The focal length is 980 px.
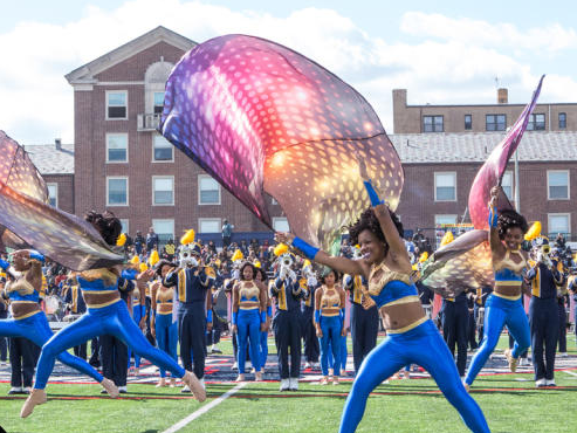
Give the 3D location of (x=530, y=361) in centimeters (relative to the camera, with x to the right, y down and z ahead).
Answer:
(369, 221, 1469)

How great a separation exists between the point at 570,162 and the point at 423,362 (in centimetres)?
4291

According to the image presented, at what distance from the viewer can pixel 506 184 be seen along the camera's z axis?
48672 millimetres

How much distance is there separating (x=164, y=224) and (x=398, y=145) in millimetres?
12433

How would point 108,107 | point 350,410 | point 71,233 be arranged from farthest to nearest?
point 108,107 → point 71,233 → point 350,410

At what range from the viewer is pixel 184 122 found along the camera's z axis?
661 cm

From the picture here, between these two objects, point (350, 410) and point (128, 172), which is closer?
point (350, 410)

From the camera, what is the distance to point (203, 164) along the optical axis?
659cm

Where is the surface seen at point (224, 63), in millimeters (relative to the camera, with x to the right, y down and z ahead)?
(-430, -1027, 6633)

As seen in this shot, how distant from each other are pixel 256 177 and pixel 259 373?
716 centimetres

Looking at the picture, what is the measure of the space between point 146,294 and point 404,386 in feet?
18.1

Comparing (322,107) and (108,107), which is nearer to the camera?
(322,107)

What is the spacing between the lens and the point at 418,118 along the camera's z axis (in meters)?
67.5

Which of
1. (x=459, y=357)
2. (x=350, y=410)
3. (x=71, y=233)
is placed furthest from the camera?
(x=459, y=357)

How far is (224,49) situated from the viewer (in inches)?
262

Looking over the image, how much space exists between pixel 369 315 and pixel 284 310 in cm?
113

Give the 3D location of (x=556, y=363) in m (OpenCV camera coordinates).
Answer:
(4.34, 2.38, 15.57)

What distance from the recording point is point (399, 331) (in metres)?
5.91

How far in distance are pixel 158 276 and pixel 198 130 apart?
308 inches

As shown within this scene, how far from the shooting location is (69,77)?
45.3 metres

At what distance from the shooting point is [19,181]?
8941 millimetres

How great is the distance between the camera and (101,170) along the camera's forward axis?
45.8m

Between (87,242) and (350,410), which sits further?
(87,242)
